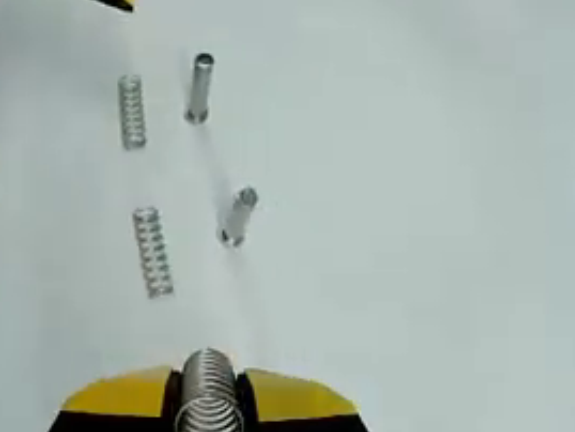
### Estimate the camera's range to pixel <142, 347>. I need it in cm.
24.0cm

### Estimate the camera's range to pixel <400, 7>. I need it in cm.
44.9cm

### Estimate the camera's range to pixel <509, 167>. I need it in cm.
39.2cm

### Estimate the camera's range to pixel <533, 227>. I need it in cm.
37.0cm

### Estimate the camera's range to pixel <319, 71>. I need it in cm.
37.3cm

